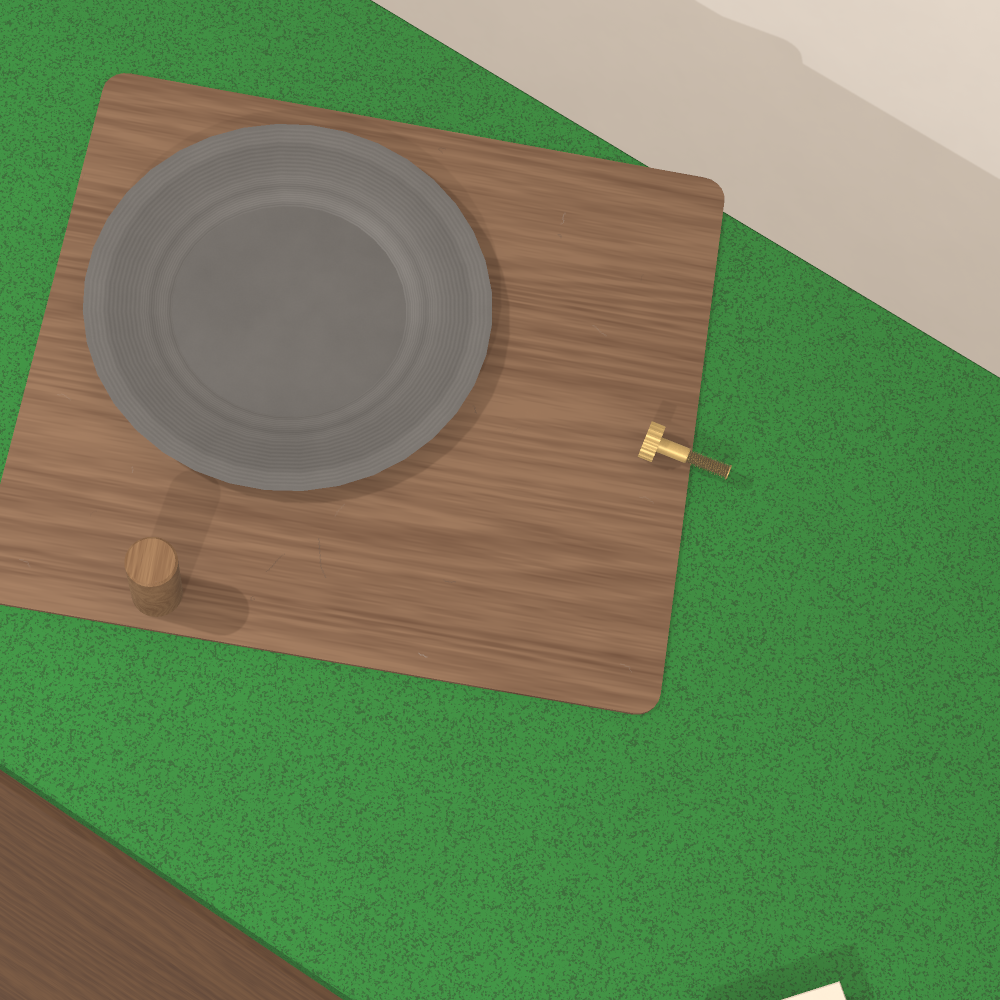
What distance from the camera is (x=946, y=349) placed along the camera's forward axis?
138.2 cm

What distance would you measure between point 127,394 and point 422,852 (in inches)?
13.09

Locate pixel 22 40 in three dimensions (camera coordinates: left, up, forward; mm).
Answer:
(315, 303, 1402)

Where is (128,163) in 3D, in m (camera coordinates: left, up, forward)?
(0.240, 0.218, 1.374)

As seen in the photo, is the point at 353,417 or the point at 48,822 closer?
the point at 353,417

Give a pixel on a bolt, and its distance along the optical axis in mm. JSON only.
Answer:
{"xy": [677, 452], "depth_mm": 1317}

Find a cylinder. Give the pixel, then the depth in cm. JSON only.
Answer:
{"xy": [153, 576], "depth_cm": 121.4}

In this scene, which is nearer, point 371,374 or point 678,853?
point 678,853

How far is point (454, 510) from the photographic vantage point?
4.291 feet

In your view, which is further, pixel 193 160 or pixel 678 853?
pixel 193 160

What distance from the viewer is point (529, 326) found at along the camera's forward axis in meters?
1.358

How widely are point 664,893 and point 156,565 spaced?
1.149ft

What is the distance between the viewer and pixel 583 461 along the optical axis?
1.327 metres

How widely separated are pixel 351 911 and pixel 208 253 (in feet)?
1.400

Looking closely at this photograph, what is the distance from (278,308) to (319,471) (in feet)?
0.387

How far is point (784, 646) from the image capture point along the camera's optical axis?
129.8cm

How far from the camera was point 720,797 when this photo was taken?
1.261 m

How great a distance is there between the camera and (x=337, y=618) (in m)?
1.276

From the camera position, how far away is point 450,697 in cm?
126.8
